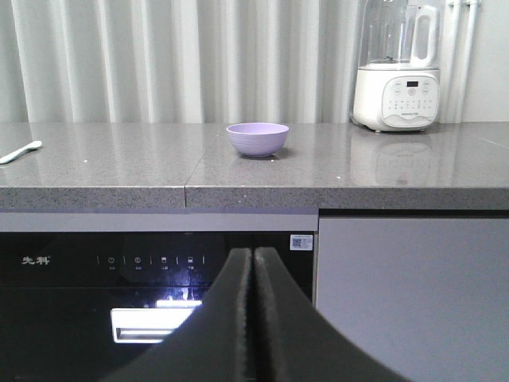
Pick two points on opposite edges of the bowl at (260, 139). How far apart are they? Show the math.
Real size ~ 11.4 cm
Edge pixels: (230, 139), (285, 139)
Apparent size = 285 - 230 = 55 px
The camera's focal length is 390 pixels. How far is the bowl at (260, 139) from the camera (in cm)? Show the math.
Depth = focal length * real size / apparent size = 390 * 11.4 / 55 = 80.8 cm
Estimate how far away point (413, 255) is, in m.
0.689
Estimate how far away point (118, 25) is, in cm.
120.1
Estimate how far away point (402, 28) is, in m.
1.050
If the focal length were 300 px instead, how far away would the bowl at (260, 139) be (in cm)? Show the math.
Depth = focal length * real size / apparent size = 300 * 11.4 / 55 = 62.2 cm
